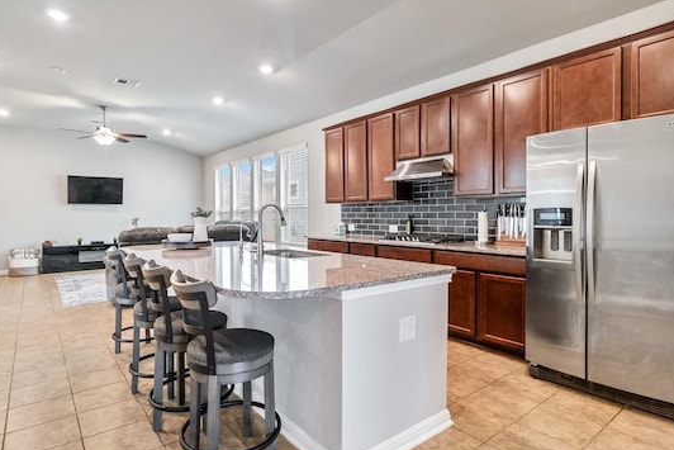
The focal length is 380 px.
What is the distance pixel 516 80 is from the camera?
3.51m

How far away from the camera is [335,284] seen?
1.66m

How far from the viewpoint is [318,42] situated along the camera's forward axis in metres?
3.98

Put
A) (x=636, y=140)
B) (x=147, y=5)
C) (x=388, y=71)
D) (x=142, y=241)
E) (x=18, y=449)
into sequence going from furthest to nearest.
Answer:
(x=142, y=241)
(x=388, y=71)
(x=147, y=5)
(x=636, y=140)
(x=18, y=449)

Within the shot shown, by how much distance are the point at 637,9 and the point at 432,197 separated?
2.35 metres

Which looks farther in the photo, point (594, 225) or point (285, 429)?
point (594, 225)

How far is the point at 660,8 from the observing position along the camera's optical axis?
2945 millimetres

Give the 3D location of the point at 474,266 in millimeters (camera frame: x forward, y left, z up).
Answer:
(3422, -1201, -369)

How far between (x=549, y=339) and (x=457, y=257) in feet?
3.27

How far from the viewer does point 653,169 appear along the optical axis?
7.74ft

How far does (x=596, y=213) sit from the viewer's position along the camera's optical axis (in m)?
2.56

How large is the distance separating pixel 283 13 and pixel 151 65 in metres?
2.26

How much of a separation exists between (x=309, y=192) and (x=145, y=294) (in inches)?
170

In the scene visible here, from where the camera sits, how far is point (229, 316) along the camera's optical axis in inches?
105

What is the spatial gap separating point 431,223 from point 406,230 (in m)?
0.38

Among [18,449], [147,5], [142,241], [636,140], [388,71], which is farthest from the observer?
[142,241]

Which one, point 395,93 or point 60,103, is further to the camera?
point 60,103

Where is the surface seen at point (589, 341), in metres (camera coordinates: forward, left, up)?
(2.61, -1.66, -0.77)

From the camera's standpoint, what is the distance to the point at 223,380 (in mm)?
1628

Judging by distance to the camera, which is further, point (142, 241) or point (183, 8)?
point (142, 241)

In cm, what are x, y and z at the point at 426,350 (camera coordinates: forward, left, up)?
(213, -49, -69)

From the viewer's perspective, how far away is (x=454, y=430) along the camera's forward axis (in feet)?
7.17

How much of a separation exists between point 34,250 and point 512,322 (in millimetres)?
8963
